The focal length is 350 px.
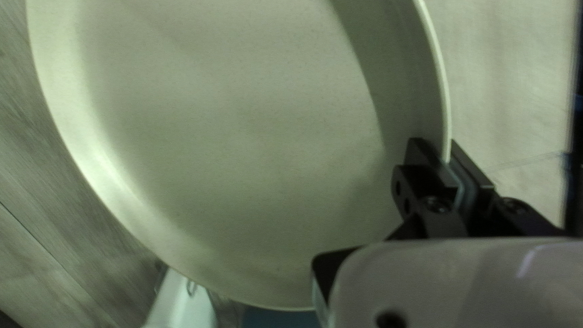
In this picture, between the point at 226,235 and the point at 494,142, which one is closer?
the point at 226,235

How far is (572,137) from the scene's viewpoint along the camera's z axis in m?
0.389

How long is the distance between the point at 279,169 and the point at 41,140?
0.304m

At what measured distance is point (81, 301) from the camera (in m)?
0.536

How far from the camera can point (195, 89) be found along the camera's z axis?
0.680 feet

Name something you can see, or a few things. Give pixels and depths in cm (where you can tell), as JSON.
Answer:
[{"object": "holder", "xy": [178, 309]}, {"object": "plate", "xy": [255, 132], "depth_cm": 21.1}]

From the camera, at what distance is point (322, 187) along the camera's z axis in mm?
212

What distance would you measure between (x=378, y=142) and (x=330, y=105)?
0.107 ft

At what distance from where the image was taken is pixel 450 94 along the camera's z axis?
1.176ft

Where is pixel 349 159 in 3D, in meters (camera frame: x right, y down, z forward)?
(0.033, -0.003, 0.199)

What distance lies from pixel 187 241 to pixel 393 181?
0.170 metres

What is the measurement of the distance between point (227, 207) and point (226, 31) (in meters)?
0.116

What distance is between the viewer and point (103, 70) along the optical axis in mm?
213

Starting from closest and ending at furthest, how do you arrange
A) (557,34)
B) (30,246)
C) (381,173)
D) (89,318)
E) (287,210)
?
(381,173), (287,210), (557,34), (30,246), (89,318)

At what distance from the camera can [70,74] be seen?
21.3cm

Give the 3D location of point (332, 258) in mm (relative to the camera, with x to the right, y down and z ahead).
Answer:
(12, 28, 104)

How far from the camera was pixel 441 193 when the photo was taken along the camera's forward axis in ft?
0.390

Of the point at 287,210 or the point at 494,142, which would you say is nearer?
the point at 287,210
